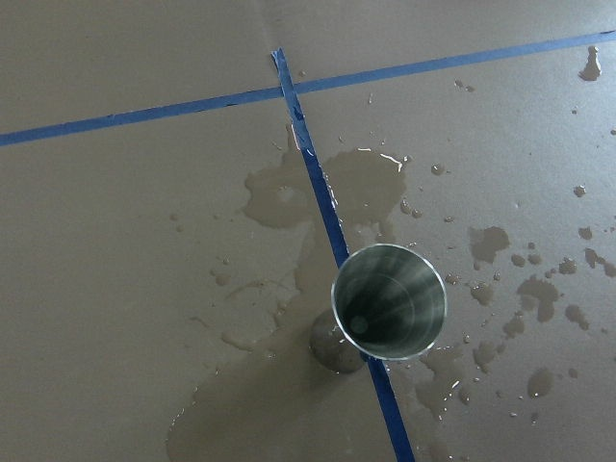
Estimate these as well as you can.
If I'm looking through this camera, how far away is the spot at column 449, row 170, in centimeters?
34.0 centimeters, roughly.
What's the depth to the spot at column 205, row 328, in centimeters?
28.3 centimeters or so.
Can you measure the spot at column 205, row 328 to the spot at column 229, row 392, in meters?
Around 0.042 meters, point to point.
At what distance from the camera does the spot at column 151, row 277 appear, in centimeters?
It's roughly 29.1 centimeters from the lens.
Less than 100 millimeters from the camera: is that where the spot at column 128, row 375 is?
nope
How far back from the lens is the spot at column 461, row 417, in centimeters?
About 27.8 centimeters.
